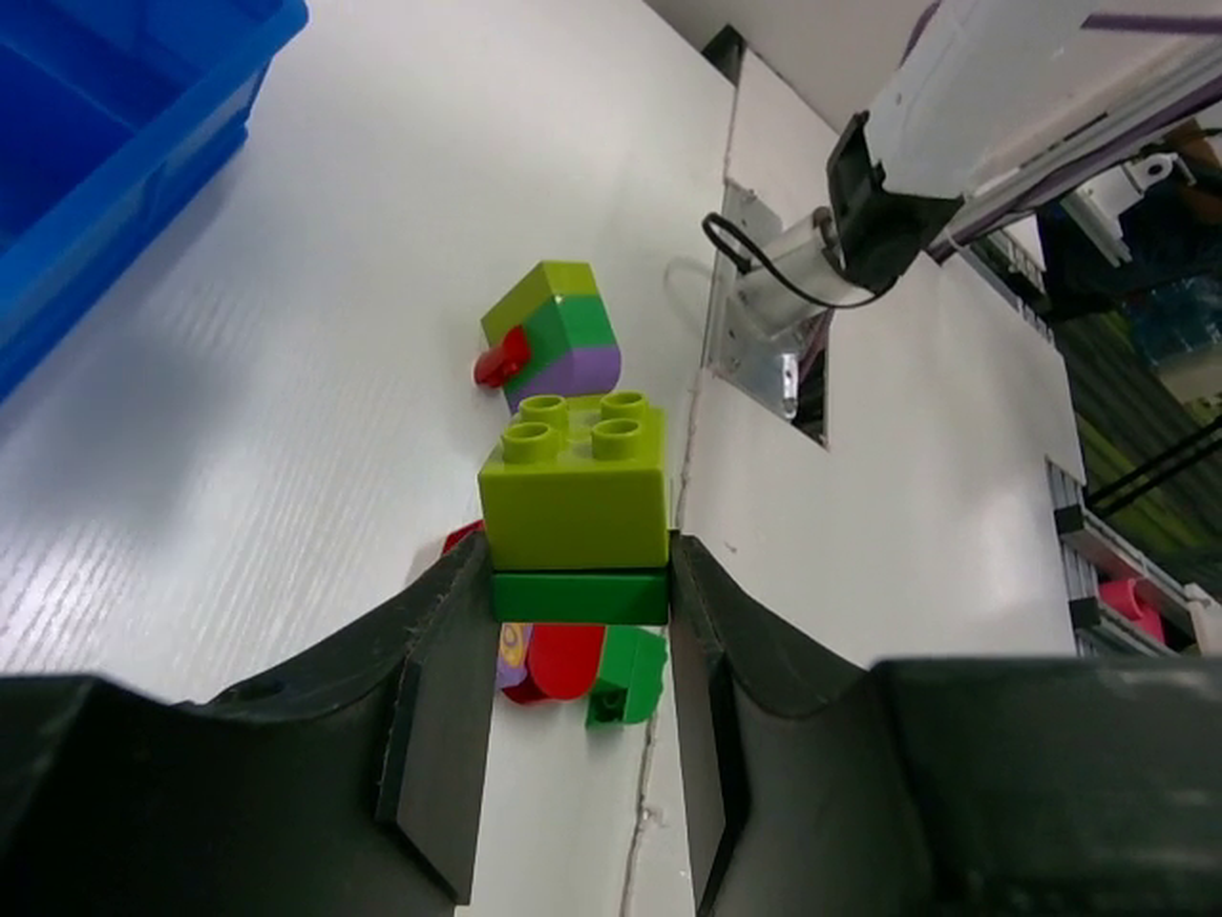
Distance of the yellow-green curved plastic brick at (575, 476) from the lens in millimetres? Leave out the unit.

126

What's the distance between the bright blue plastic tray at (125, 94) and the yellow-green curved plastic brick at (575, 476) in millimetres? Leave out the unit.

337

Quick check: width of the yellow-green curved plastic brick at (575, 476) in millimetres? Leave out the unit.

32

